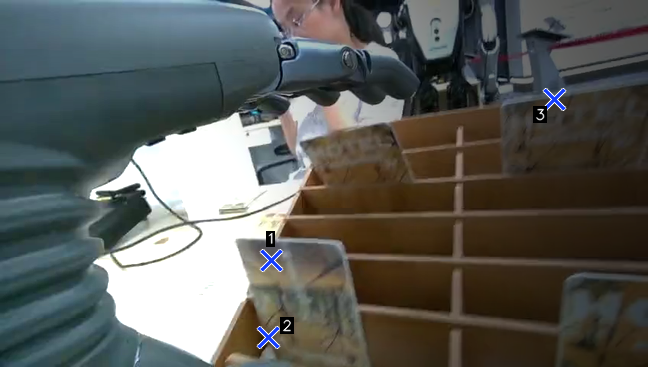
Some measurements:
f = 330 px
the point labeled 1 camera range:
14 centimetres
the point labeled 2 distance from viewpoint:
16 centimetres
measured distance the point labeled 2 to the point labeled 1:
5 centimetres
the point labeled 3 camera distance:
12 centimetres
